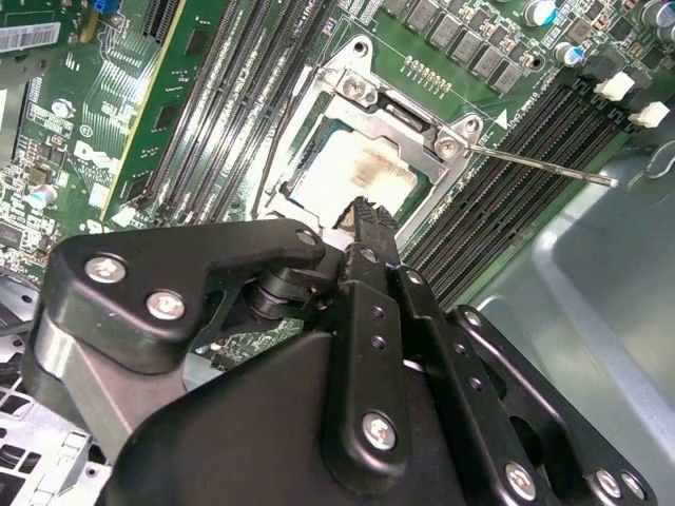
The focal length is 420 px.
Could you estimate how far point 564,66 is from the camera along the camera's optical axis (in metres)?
0.162

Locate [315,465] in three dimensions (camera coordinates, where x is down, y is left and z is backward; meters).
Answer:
(0.031, 0.003, -0.060)

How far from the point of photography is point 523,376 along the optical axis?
0.336 feet

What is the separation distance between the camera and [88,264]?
68 millimetres

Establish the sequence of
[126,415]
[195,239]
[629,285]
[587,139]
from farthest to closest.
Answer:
[587,139], [629,285], [195,239], [126,415]

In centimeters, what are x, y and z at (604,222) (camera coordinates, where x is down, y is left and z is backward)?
(-1.2, -11.6, -17.9)

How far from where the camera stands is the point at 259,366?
7.2 centimetres

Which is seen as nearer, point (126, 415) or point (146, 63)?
point (126, 415)

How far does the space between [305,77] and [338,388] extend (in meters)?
0.132

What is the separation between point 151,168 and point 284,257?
10.1 centimetres

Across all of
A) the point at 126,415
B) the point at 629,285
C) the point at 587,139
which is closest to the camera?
the point at 126,415

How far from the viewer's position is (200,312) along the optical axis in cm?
7.2

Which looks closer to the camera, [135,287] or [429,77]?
[135,287]

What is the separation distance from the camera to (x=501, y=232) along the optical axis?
0.202 meters

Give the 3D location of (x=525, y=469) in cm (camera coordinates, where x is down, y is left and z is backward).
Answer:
(3.6, -3.1, -6.8)

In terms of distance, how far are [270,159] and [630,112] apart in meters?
0.144

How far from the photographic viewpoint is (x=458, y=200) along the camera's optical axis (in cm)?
19.1

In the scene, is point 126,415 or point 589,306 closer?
point 126,415

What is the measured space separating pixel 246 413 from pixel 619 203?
18.1cm

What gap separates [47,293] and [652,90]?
0.213 m

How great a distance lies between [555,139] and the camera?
0.175 metres

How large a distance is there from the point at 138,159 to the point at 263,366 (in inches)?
4.67

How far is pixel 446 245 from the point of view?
204 millimetres
